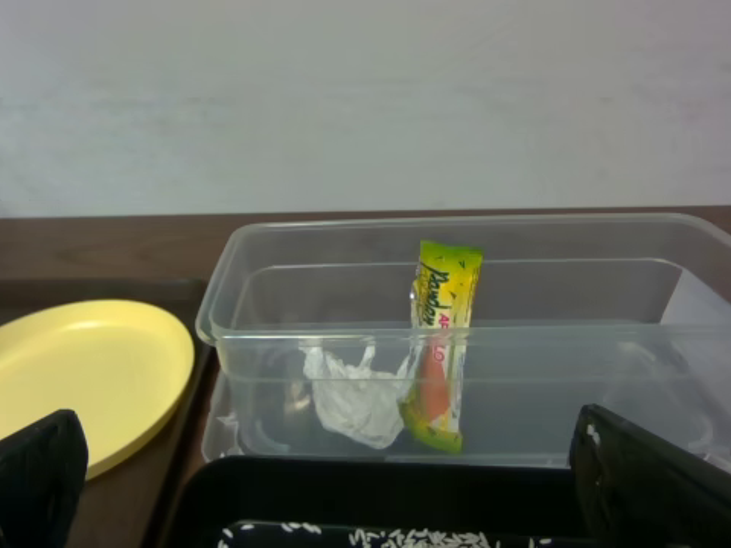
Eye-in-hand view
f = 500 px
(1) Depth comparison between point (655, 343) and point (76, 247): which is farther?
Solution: Point (76, 247).
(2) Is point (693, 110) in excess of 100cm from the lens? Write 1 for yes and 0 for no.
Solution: 0
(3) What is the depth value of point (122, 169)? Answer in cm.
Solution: 58.2cm.
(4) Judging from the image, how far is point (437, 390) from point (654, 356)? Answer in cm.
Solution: 10.4cm.
